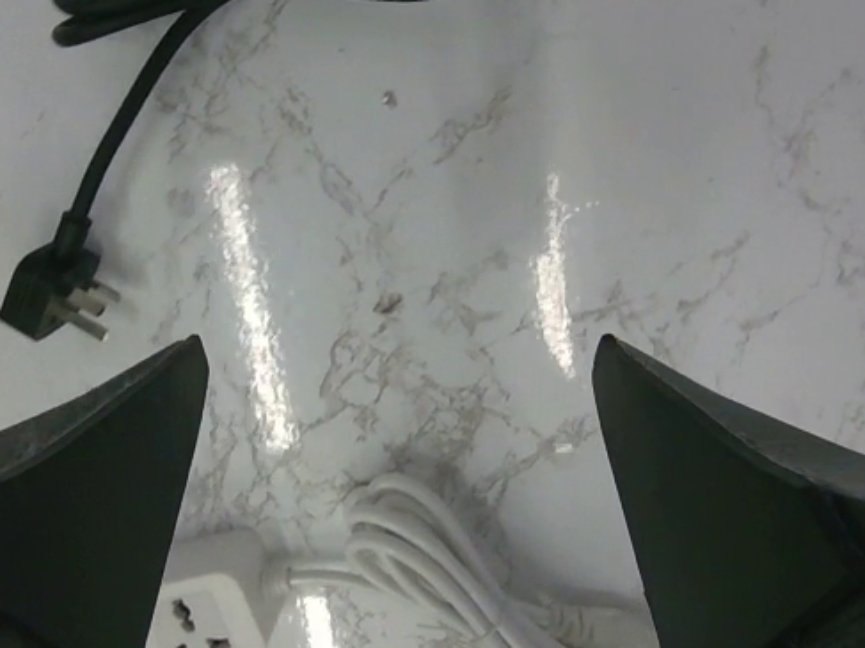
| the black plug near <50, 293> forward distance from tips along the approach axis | 84 millimetres. |
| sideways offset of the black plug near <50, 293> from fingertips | 134 millimetres left. |
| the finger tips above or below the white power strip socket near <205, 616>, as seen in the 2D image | Above. |
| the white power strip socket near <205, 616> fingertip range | 220 millimetres. |
